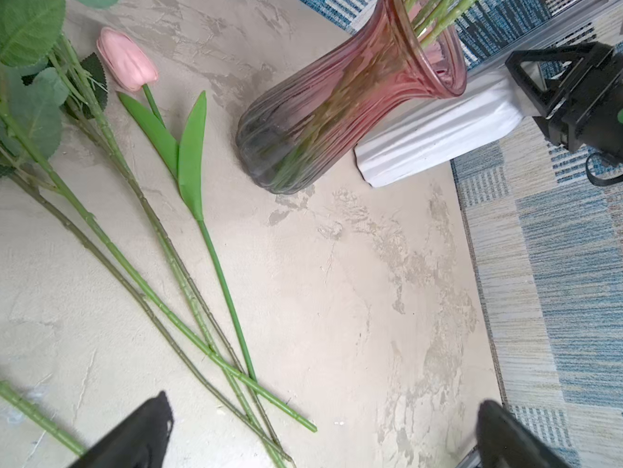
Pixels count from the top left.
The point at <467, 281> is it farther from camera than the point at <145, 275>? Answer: Yes.
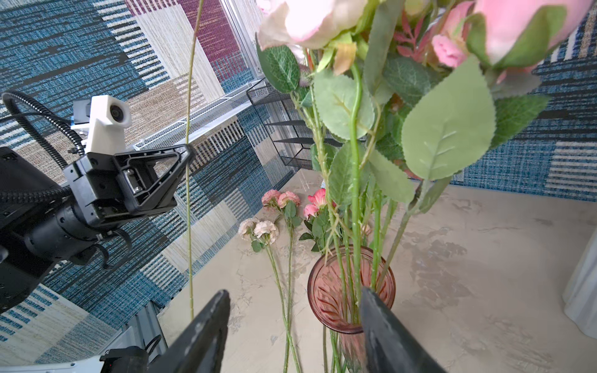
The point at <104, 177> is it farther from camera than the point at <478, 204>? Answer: No.
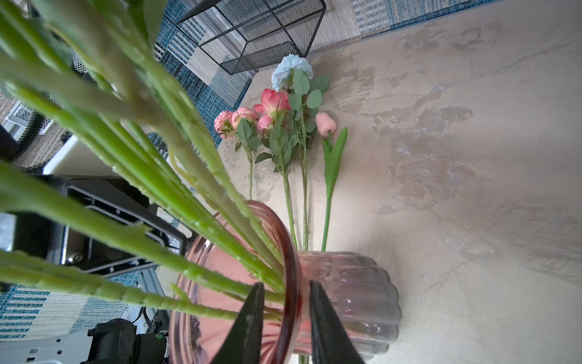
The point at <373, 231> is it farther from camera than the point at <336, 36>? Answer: No.
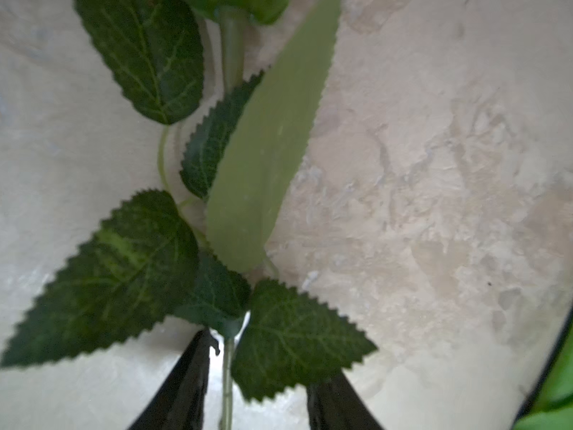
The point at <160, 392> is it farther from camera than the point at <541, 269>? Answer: No.
